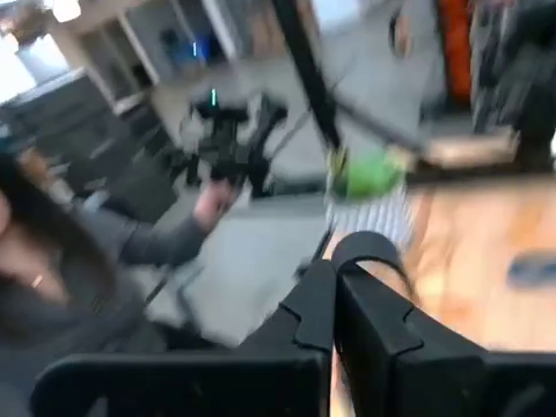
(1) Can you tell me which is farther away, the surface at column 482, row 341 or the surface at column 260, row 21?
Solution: the surface at column 260, row 21
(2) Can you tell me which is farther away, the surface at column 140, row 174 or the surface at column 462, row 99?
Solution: the surface at column 140, row 174
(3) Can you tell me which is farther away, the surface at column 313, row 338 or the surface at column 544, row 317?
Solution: the surface at column 544, row 317
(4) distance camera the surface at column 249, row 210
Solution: about 3.05 m
